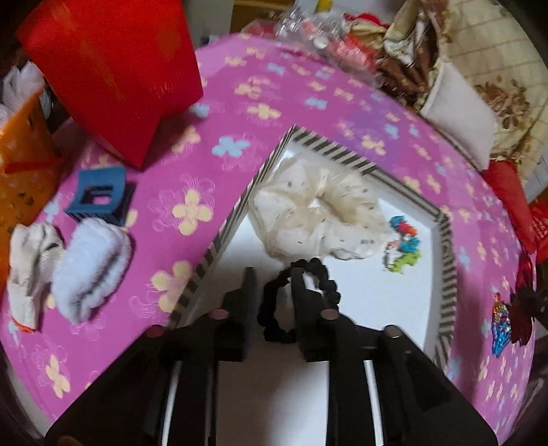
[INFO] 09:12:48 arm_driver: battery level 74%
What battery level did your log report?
74%
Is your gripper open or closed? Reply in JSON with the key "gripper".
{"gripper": "open"}
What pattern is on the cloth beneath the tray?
Small flowers
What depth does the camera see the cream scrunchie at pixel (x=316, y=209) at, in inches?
6.4 inches
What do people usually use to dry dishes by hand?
A tea towel
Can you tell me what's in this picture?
My gripper is over a white tray holding a cream scrunchie, a black twisted hair band and a small colourful item, on a flowery cloth with other odds and ends around it.
